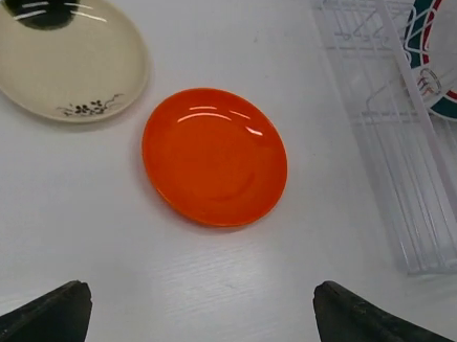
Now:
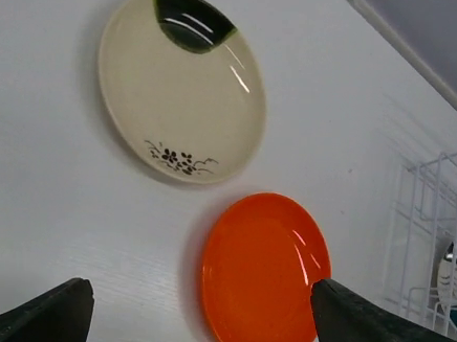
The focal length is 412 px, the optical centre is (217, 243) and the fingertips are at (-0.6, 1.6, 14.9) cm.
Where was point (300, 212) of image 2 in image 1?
[217, 94]
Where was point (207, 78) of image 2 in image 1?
[81, 39]
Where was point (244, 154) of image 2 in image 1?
[142, 75]
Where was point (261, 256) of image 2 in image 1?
[203, 144]
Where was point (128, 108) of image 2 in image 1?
[32, 93]
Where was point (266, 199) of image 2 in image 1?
[179, 98]
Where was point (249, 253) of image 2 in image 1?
[191, 147]
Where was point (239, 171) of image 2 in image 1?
[143, 88]
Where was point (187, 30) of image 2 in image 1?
[40, 16]
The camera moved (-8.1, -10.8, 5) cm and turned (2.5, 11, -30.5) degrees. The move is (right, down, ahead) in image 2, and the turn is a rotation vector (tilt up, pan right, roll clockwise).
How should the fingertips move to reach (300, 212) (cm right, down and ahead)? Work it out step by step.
In image 1: (217, 94)
Lens distortion: small
Without the rotation = (217, 94) rotated by (-2.5, -11, 30.5) degrees = (212, 113)
Disparity in y = 113 - 212 = -99 px
Pixels from centre = 113 - 243 = -130 px
Depth = (focal length * move down - pixels from centre * move ahead) / disparity = (412 * (-10.8) - (-130) * 5) / (-99) = (-4449.6 - (-650)) / (-99) = -3799.6 / (-99) = 38.4 cm
Right of the camera = (x - centre x) * depth / focal length = (300 - 217) * 38.4 / 412 = 7.7 cm
Down from the camera = (y - centre y) * depth / focal length = (212 - 243) * 38.4 / 412 = -2.9 cm
Offset = (right, down, depth) - fingertips = (7.7, -2.9, 38.4) - (-0.6, 1.6, 14.9) = (8.3, -4.5, 23.5) cm
Would the fingertips close on that exact spot? no
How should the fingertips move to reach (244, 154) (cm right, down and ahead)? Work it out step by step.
In image 1: (142, 75)
Lens distortion: small
Without the rotation = (142, 75) rotated by (-2.5, -11, 30.5) degrees = (157, 54)
Disparity in y = 54 - 154 = -100 px
Pixels from centre = 54 - 243 = -189 px
Depth = (focal length * move down - pixels from centre * move ahead) / disparity = (412 * (-10.8) - (-189) * 5) / (-100) = (-4449.6 - (-945)) / (-100) = -3504.6 / (-100) = 35.0 cm
Right of the camera = (x - centre x) * depth / focal length = (244 - 217) * 35.0 / 412 = 2.3 cm
Down from the camera = (y - centre y) * depth / focal length = (154 - 243) * 35.0 / 412 = -7.6 cm
Offset = (right, down, depth) - fingertips = (2.3, -7.6, 35.0) - (-0.6, 1.6, 14.9) = (2.9, -9.2, 20.1) cm
Would the fingertips close on that exact spot? no
